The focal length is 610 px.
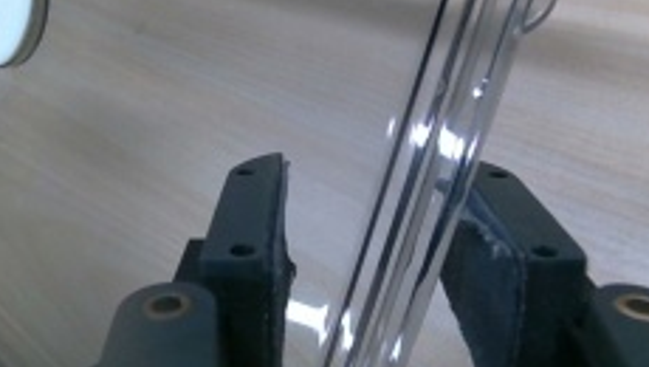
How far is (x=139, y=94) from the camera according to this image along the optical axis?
0.212 meters

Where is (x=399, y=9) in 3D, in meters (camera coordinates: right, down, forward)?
(0.022, -0.052, 0.182)

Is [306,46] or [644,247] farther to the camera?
[306,46]

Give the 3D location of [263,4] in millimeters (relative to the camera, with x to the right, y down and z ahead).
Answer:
(-21, -61, 208)

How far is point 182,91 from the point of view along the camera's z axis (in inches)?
8.01

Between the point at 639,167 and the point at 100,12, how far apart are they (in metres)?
0.205

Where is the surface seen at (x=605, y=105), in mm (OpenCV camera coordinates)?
(65, -18, 144)

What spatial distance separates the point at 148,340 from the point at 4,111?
0.212 metres

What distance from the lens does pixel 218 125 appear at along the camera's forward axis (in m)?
0.190

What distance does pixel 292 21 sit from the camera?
198mm

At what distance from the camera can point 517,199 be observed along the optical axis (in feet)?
0.289

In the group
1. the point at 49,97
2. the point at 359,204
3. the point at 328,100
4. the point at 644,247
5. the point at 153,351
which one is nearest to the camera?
the point at 153,351

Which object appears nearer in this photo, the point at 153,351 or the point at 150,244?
the point at 153,351

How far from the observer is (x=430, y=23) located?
0.175m

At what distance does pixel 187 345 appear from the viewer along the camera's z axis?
6.3 cm

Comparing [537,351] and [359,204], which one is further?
[359,204]

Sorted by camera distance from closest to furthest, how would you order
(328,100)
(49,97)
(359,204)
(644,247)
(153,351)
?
(153,351) < (644,247) < (359,204) < (328,100) < (49,97)

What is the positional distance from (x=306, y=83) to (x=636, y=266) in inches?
4.00

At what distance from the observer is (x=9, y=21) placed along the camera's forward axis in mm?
257

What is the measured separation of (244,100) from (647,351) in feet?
0.479

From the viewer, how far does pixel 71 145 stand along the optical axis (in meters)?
0.214

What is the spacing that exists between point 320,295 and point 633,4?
0.106 meters

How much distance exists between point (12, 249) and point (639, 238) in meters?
0.184
